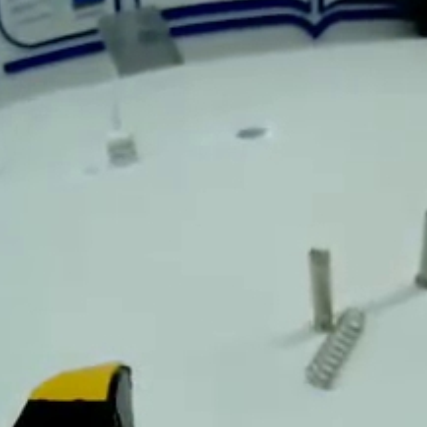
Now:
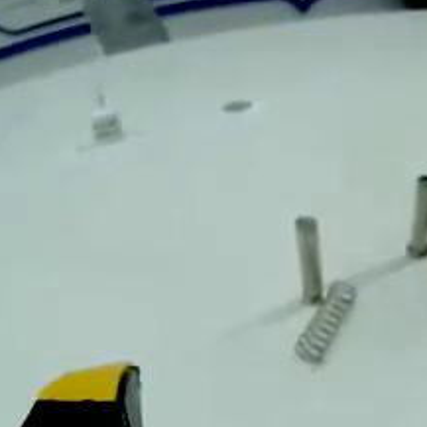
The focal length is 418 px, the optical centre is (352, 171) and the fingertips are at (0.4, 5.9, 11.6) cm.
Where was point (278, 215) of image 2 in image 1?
[289, 243]
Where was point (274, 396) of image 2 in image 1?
[283, 417]
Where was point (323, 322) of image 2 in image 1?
[332, 349]
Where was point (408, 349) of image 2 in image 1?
[414, 375]
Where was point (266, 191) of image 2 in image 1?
[278, 219]
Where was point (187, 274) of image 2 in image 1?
[199, 297]
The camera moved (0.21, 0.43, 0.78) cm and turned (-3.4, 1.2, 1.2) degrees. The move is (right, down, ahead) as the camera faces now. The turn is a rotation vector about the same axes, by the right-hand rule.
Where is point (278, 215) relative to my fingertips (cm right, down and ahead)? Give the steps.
Same point in image 1: (289, 243)
Lens distortion: small
Without the rotation = (289, 243) rotated by (3.4, -1.2, -1.2) degrees = (282, 219)
Disparity in x = 282 - 278 = 4 px, too small to triangulate
Depth ≈ 32.2 cm
Right of the camera = (x - centre x) × depth / focal length = (278 - 352) × 32.2 / 418 = -5.7 cm
Down from the camera = (y - centre y) × depth / focal length = (215 - 171) × 32.2 / 418 = 3.4 cm
From the fingertips = (right, down, depth) - fingertips = (-5.7, 3.4, 32.2) - (0.4, 5.9, 11.6) = (-6.1, -2.5, 20.6) cm
If I closed now, would that point be between the fingertips? no
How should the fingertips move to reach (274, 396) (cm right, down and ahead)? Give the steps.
Same point in image 1: (283, 417)
Lens distortion: too large to triangulate
Depth ≈ 18.6 cm
Right of the camera ≈ -3.9 cm
Down from the camera ≈ 11.3 cm
From the fingertips = (right, down, depth) - fingertips = (-3.9, 11.3, 18.6) - (0.4, 5.9, 11.6) = (-4.3, 5.4, 7.0) cm
If I closed now, would that point be between the fingertips? no
